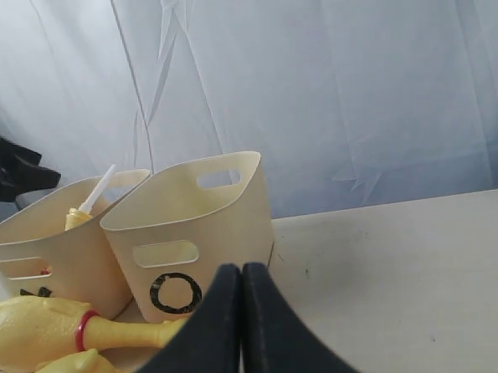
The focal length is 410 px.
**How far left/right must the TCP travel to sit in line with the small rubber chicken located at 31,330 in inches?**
Left 8.9 in.

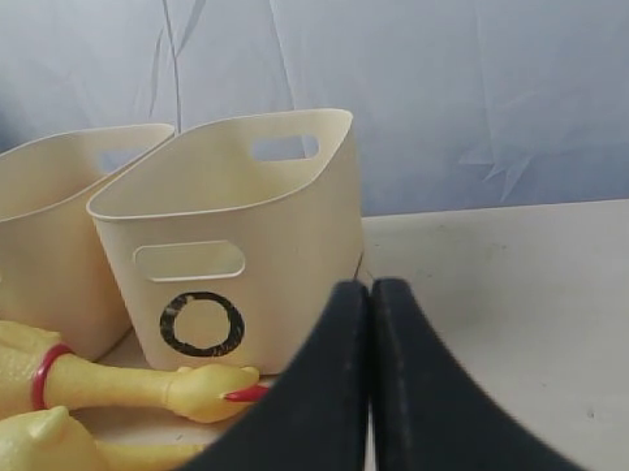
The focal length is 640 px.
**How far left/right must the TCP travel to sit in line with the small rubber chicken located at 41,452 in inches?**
Left 6.9 in.

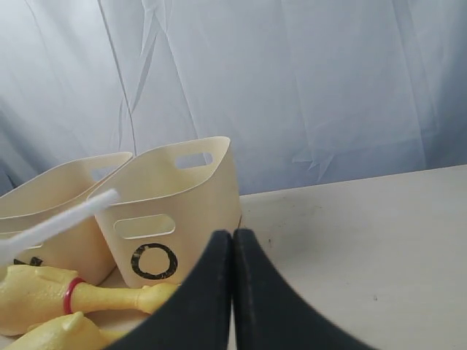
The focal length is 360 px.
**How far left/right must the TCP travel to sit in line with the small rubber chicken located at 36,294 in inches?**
Left 9.3 in.

